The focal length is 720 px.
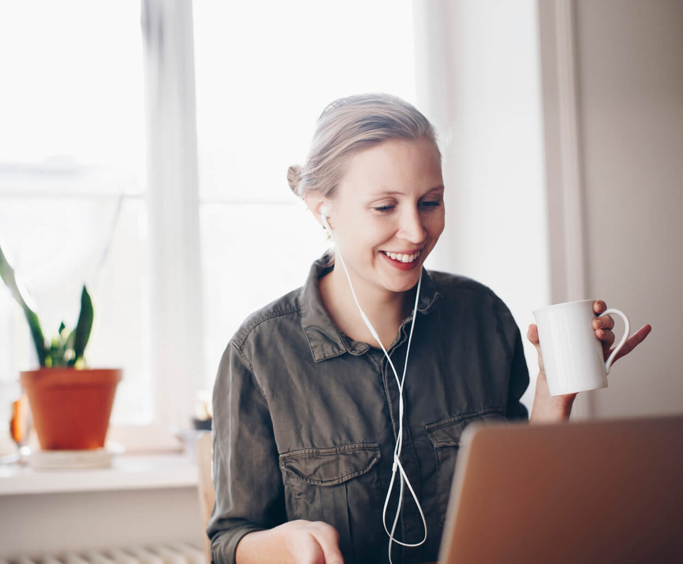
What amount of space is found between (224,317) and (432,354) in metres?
0.85

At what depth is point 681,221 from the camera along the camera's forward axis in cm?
184

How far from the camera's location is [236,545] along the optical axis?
1.00 meters

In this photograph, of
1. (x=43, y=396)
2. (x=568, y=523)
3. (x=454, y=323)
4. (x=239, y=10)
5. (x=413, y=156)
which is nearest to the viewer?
(x=568, y=523)

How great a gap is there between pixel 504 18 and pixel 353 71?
46 centimetres

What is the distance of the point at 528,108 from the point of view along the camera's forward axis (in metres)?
1.72

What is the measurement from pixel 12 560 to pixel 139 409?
45 cm

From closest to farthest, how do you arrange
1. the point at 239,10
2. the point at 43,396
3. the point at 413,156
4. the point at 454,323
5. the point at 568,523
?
the point at 568,523, the point at 413,156, the point at 454,323, the point at 43,396, the point at 239,10

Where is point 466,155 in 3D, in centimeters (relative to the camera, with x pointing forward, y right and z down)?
(201, 34, -35)

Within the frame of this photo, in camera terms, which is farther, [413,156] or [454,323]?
[454,323]

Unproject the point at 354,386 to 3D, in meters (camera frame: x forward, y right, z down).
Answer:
(1.16, 0.02, 0.17)

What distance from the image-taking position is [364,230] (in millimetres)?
1090

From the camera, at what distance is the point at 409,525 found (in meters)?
1.11

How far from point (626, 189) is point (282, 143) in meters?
0.91

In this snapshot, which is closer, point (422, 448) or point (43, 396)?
point (422, 448)

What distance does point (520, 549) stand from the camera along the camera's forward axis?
21.4 inches

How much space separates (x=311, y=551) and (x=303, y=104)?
148 cm

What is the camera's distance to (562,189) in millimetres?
1699

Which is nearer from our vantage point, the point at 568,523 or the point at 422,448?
the point at 568,523

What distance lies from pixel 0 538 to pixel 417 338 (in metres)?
1.09

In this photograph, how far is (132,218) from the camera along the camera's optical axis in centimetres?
189

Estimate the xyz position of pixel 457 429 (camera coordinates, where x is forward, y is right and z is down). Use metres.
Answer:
(1.17, 0.19, 0.24)

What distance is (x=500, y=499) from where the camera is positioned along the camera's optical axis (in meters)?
0.52
